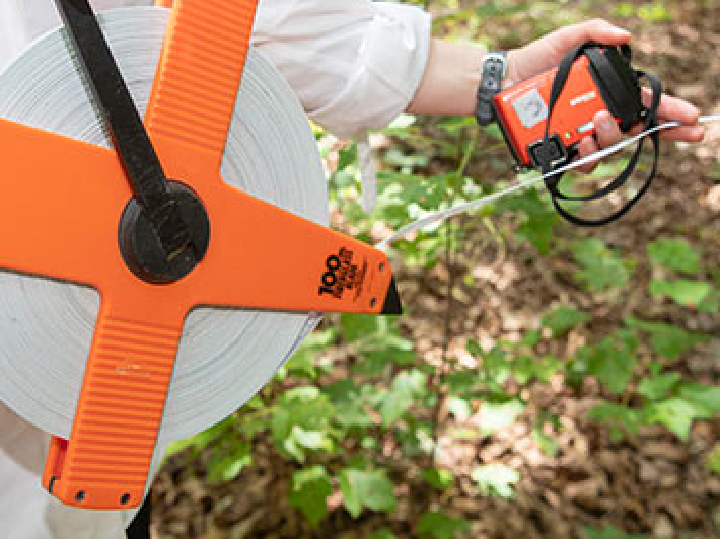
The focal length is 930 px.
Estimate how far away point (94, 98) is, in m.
0.511
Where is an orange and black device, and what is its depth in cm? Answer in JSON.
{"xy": [84, 205], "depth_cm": 49.7}
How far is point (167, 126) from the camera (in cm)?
52.7
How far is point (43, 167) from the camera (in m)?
0.483
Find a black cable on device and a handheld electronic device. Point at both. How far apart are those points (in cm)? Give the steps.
Black cable on device: pixel (611, 104), depth ≈ 67.8 cm
Handheld electronic device: pixel (572, 116), depth ≈ 68.3 cm
Gap across the image ≈ 2.8 cm
Depth gap = 68.3 - 67.8 = 0.5 cm
Straight-line distance = sqrt(gap across the image^2 + depth gap^2) = sqrt(2.8^2 + 0.5^2) = 2.8 cm
